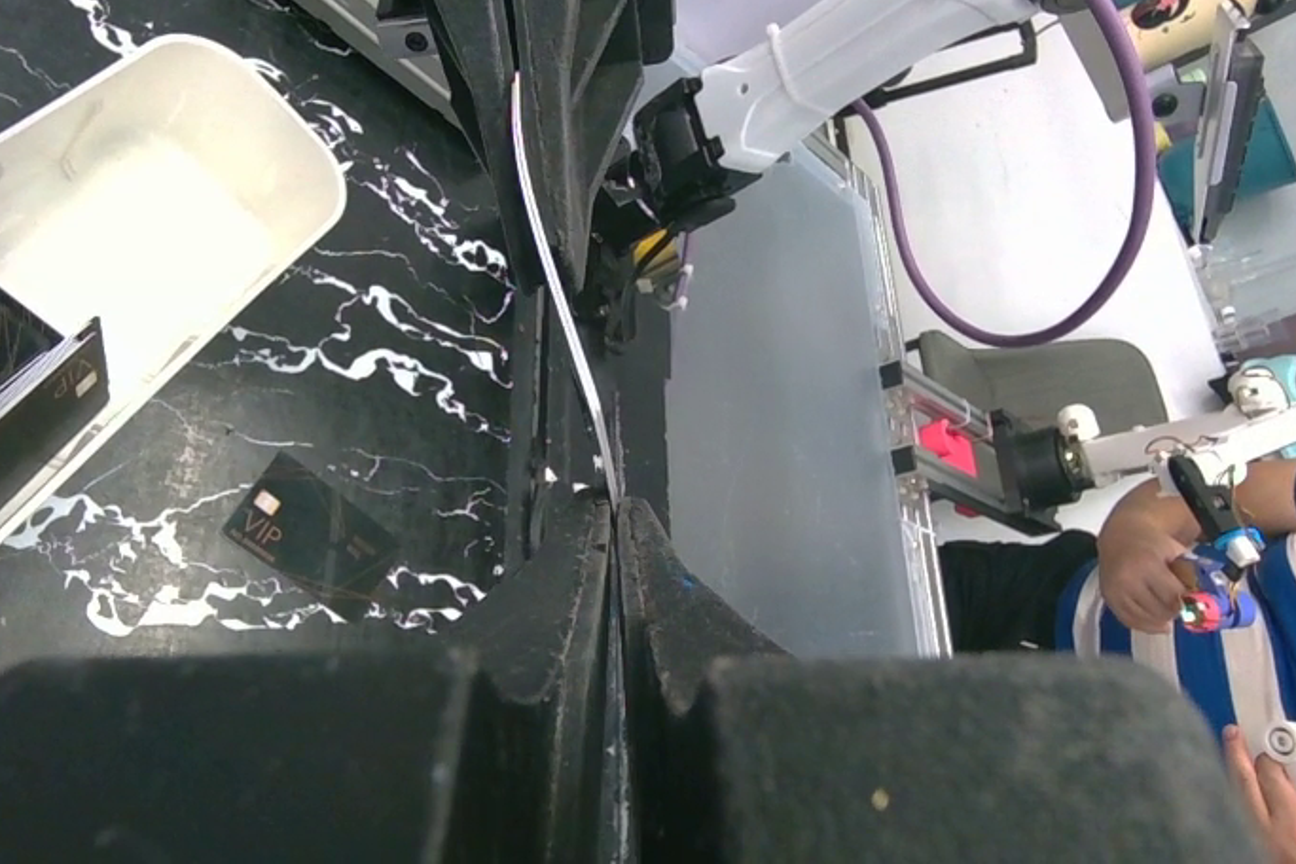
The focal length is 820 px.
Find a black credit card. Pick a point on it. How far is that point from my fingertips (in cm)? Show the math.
Where the fingertips would meet: pixel (610, 515), depth ≈ 14.9 cm
Black credit card: pixel (294, 523), depth ≈ 41.3 cm
Ahead = object depth − fingertip depth = 41.3 − 14.9 = 26.4 cm
Right of the fingertips ≈ -16.4 cm
Down from the fingertips ≈ 3.6 cm
Distance = √(ahead² + right² + down²) = √(26.4² + (-16.4)² + 3.6²) = 31.3 cm
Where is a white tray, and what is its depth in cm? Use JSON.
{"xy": [139, 205], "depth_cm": 40.1}
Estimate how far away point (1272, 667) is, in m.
0.893
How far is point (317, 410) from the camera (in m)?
0.440
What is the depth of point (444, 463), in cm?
48.9
